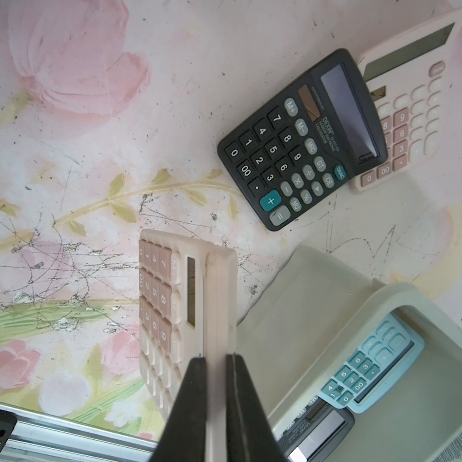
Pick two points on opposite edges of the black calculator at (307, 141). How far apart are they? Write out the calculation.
True size: about 11.9 cm
Edges: (277, 94), (337, 188)
Size in pixels = sqrt((337 - 277)^2 + (188 - 94)^2) = 112 px
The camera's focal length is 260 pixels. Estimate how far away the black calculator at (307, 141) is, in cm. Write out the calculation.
Distance from the camera = focal length * true size / size in pixels = 260 * 11.9 / 112 = 27.6 cm
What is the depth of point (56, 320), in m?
0.29
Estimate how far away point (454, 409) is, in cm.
27.4
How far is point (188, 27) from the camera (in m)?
0.23
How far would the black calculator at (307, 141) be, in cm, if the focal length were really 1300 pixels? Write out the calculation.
Distance from the camera = focal length * true size / size in pixels = 1300 * 11.9 / 112 = 138.1 cm
